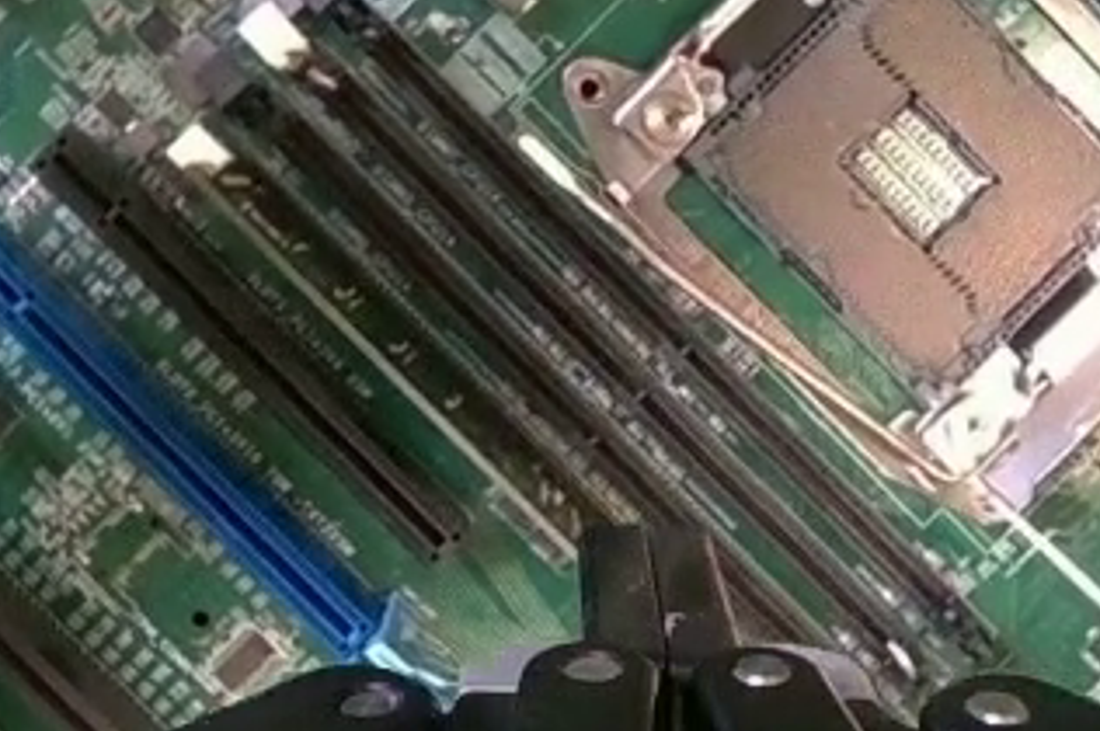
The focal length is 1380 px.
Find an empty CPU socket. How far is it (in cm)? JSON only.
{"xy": [917, 161], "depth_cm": 22.3}
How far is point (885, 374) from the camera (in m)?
0.225
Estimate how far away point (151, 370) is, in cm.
22.4
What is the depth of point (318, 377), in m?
0.216
